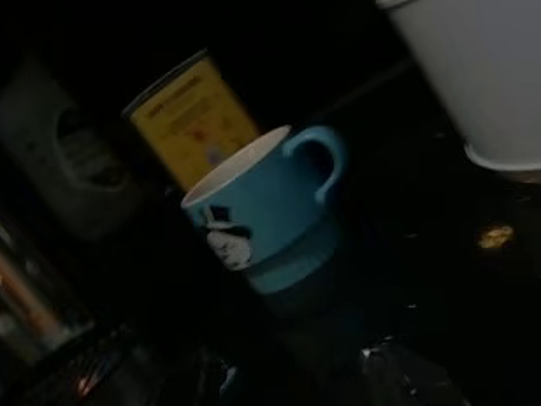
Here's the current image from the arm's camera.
1. How far is the surface at (213, 220) from where the picture was taken (meters)?
0.470 m
2. I want to know how far the blue mug located at (264, 208) is from the camera. (in meters)
0.454 m
3. The surface at (197, 87) vs the surface at (234, 190), which is nearer the lens?
The surface at (234, 190)
4. I'd like the distance from the camera to the surface at (515, 141). (in meters)
0.366 m
5. Who's closer to the camera, the surface at (287, 304) or the surface at (178, 74)?
The surface at (287, 304)
6. What's the camera depth reading for the surface at (92, 180) (meters)?
0.531 m
